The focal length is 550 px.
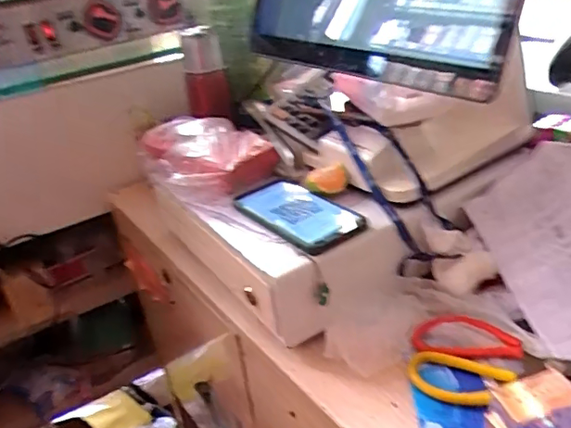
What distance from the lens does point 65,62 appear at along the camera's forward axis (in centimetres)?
89.1

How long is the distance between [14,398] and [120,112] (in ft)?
2.134

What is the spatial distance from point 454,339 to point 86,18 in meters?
0.748

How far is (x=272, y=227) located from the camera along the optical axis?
1.809ft

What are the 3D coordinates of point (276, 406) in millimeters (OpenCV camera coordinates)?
(-9, 201, 572)

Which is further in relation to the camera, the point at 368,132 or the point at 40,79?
the point at 40,79

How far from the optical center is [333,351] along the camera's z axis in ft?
1.661

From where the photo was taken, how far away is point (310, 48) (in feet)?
2.077

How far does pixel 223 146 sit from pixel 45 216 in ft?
1.333

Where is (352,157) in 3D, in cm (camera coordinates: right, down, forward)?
(7.3, -6.2, 59.3)

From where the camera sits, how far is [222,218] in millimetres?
593

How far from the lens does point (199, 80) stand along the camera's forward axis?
76.2 cm

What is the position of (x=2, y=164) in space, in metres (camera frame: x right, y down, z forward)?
(-0.440, -0.077, 0.862)

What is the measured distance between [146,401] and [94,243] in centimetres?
48.9

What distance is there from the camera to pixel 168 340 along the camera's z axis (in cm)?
116.3

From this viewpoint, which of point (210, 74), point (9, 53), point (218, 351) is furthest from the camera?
point (218, 351)

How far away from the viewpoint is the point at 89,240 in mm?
1068

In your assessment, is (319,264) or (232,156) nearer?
(319,264)

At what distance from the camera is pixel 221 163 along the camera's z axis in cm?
63.2

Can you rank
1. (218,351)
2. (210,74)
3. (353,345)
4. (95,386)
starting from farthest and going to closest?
(218,351) → (95,386) → (210,74) → (353,345)

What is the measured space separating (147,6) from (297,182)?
0.529 metres

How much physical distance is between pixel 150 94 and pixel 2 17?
242 millimetres

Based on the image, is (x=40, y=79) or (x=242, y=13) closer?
(x=242, y=13)
